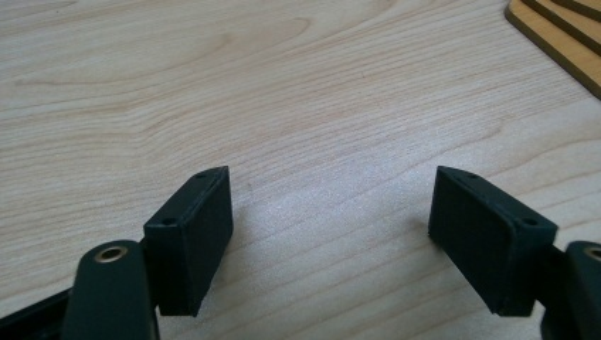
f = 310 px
> Can you tell me which is farther away, the point at 173,319 or the point at 433,68?
The farther one is the point at 433,68.
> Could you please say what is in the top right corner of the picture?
It is part of a flat, wooden-looking item with dark edges and a rounded corner, though it is mostly out of view.
> The point at 471,24 vs the point at 345,111: is the first one farther from the camera? Reply YES or NO.
YES
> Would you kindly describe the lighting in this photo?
The lighting is soft and fairly dim, with a faint sheen near the middle of the surface.
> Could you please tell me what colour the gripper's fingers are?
Black or very dark
> Does the camera see the point at 167,254 at a greater distance than the boards @ 560,31? Reply YES or NO.
NO
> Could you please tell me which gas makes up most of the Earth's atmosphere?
Nitrogen
